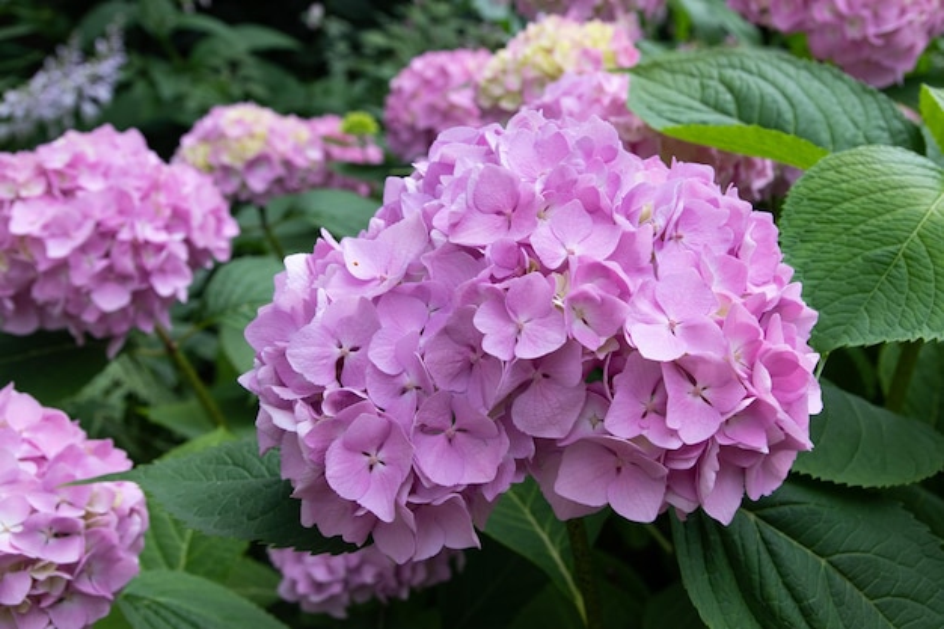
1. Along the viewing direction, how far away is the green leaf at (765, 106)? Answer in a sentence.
Its depth is about 64 centimetres.
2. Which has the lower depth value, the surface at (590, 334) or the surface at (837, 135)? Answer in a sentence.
The surface at (590, 334) is nearer.
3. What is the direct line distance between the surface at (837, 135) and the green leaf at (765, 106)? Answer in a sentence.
It's about 3 centimetres.
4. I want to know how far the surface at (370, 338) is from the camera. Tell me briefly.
Roughly 47 centimetres from the viewpoint.
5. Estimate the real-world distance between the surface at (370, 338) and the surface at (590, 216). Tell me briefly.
approx 7 centimetres
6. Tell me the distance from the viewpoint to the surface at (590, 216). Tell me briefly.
About 48 centimetres from the camera.
